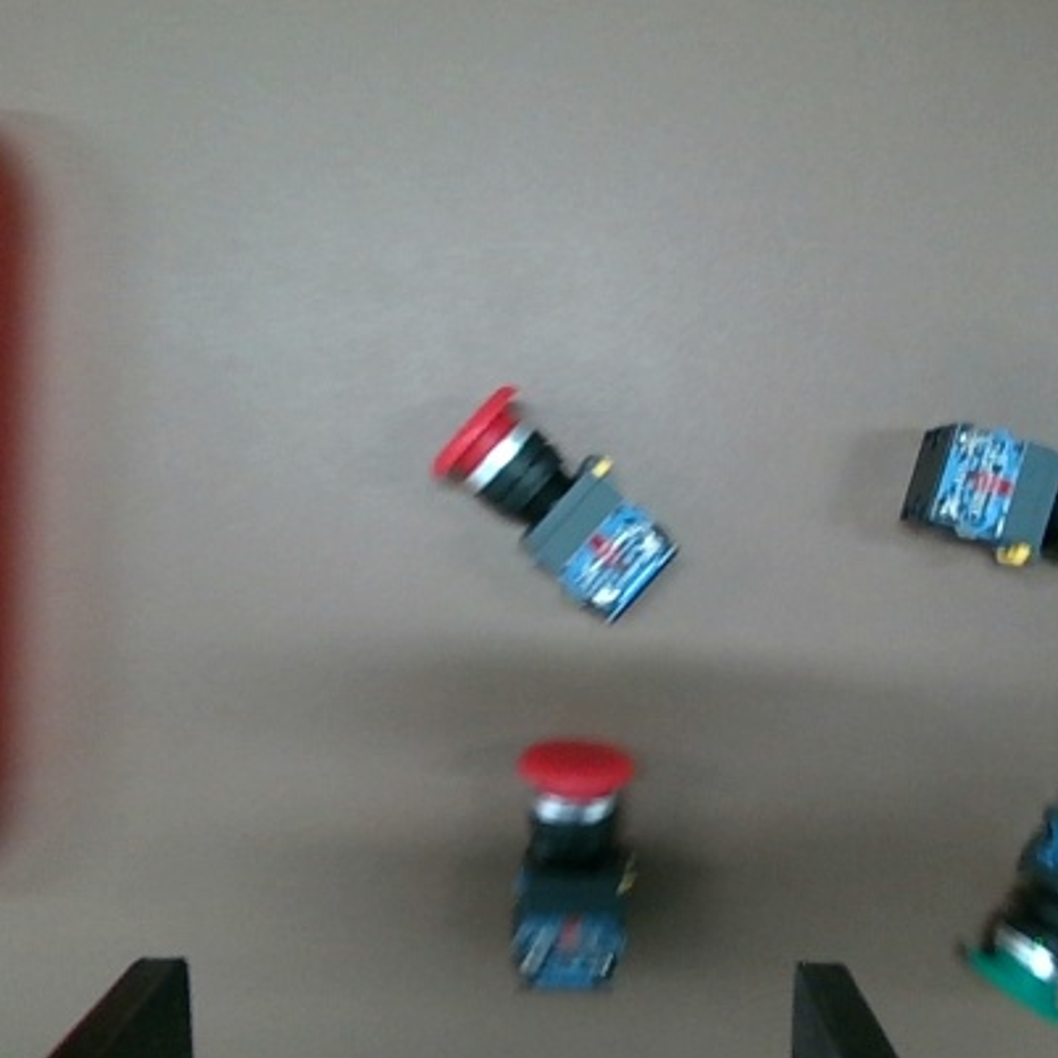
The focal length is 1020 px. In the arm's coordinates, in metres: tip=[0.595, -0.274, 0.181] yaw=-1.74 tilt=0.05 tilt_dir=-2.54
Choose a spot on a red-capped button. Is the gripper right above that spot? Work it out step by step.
Red-capped button: at (569, 769)
Going straight down, the gripper lands at: (511, 711)
Gap right in the image ≈ 0.019 m
Gap up in the image ≈ -0.014 m
Image right, in the arm's axes = (cos(yaw), sin(yaw)) = (cos(-1.74), sin(-1.74)) = (-0.168, -0.986)
Image up, in the arm's axes = (-sin(yaw), cos(yaw)) = (0.986, -0.168)
Move = gap right × image right + gap up × image up = 0.019 × (-0.168, -0.986) + (-0.014) × (0.986, -0.168) = (-0.017, -0.016) m
Goal = tip + move = (0.595, -0.274) + (-0.017, -0.016) = (0.578, -0.290) m
Distance to move = √((-0.017)² + (-0.016)²) = 0.023 m
Lined up (within 0.02 m)? 0.023 ≥ 0.02, so no
